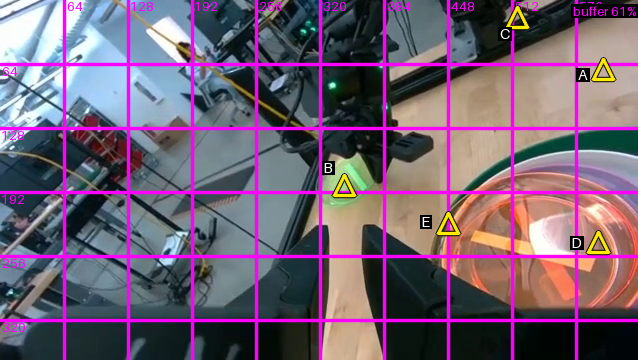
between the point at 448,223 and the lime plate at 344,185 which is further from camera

the lime plate at 344,185

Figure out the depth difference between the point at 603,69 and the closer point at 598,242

roughly 17.4 centimetres

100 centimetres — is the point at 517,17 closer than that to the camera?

yes

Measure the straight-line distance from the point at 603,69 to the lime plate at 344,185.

roughly 41.1 centimetres

